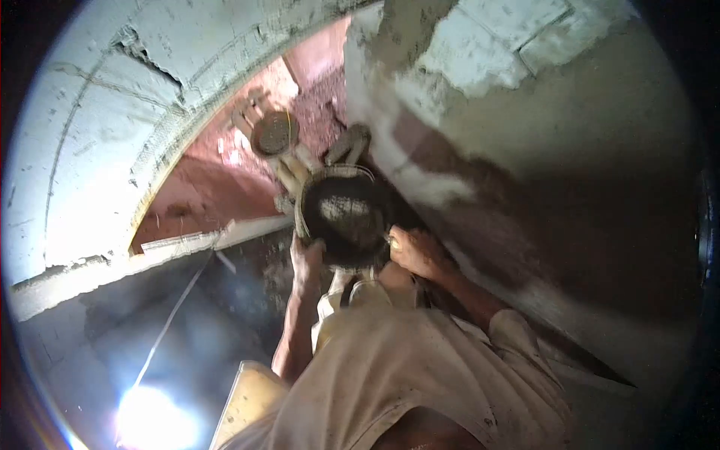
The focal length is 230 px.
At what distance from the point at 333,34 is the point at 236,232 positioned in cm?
226.7

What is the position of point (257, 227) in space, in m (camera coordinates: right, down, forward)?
(-0.557, -0.011, 1.167)

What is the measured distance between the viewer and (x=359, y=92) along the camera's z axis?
3.463 ft

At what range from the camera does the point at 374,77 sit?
0.789 m

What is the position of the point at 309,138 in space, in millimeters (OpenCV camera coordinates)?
(-606, -1097, 2593)

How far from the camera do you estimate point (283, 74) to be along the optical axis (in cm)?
236.7

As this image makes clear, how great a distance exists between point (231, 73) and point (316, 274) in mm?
443

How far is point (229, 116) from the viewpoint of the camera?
1.279 metres

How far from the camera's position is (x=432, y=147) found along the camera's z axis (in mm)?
929

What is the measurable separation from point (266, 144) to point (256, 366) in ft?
3.875

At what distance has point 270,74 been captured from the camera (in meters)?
2.441

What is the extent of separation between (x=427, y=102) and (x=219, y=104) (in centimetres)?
62.7

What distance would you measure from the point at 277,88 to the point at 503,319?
3276mm

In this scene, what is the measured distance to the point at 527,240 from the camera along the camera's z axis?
73.4 centimetres

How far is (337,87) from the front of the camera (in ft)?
8.634

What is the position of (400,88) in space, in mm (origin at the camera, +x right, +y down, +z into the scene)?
(147, -511, 716)

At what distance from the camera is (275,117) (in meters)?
1.156
